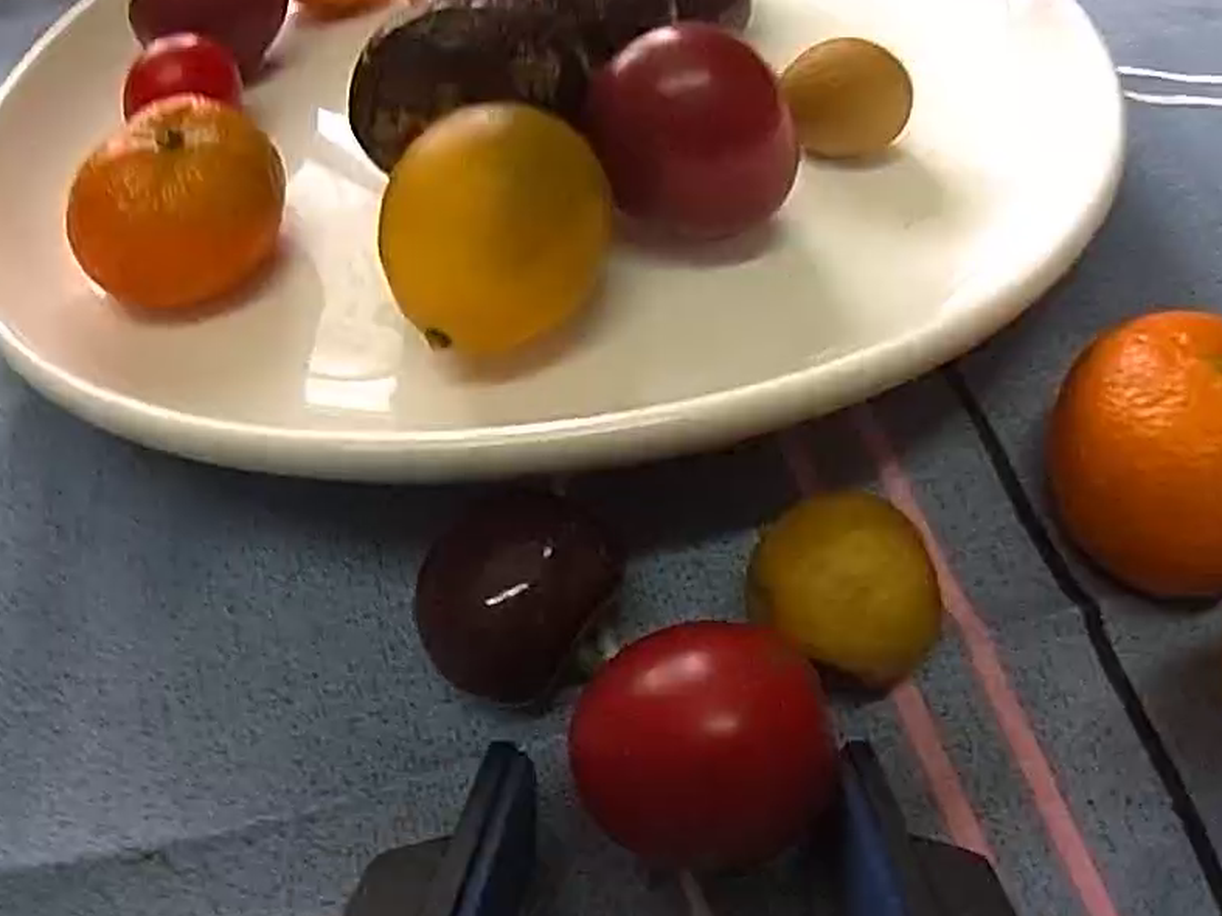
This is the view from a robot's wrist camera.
A tight bounding box around the big mandarin at pixel x=1183, y=449 must grow to also include the dark plum at pixel x=516, y=596. Which side edge has to be pushed outward, the right or left one? Left.
If the big mandarin at pixel x=1183, y=449 is going to bump into the red tomato at pixel x=702, y=744 by moving sideways, it has to move which way in the picture, left or right? Left.
After mirroring the image top-to-bottom, is the white plate at pixel x=1002, y=294 on the left or right side? Right.
If the small yellow fruit at pixel x=847, y=589 were shoved to the left across the picture, would it head toward the edge or the middle? The middle.
Laying a cloth over one half of the frame, left or right, which half leaves the small yellow fruit at pixel x=847, y=589 uncovered? Left.
Does a band rising from the image's bottom edge touch the small yellow fruit at pixel x=847, y=589 before it touches the red tomato at pixel x=702, y=744? No.
